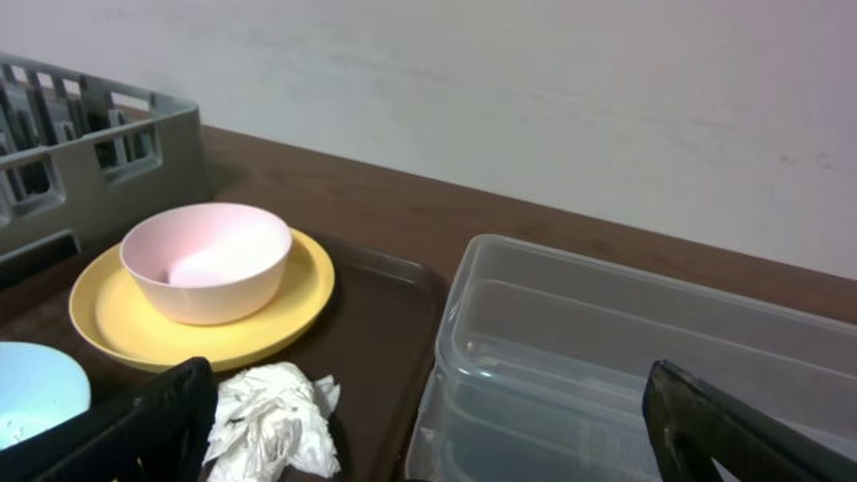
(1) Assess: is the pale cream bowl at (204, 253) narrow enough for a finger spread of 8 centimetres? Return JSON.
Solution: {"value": false}
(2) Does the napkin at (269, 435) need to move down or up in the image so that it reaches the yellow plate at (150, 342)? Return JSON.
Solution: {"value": "up"}
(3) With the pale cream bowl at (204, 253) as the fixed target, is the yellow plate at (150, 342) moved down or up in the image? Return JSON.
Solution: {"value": "up"}
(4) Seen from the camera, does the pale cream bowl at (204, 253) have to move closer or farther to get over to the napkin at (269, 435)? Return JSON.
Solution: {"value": "closer"}
